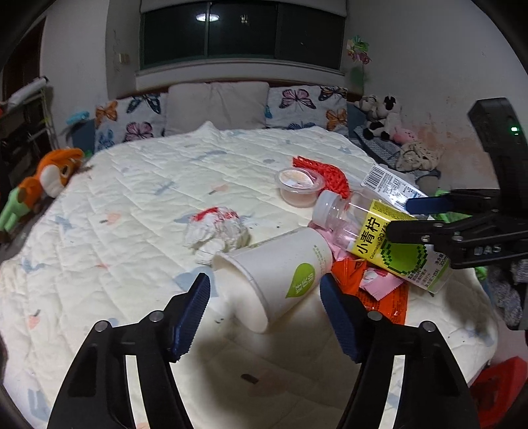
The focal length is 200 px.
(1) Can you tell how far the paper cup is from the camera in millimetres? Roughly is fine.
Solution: 121 mm
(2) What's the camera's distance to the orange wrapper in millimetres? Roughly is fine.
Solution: 157 mm
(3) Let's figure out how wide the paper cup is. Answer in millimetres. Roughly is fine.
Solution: 53 mm
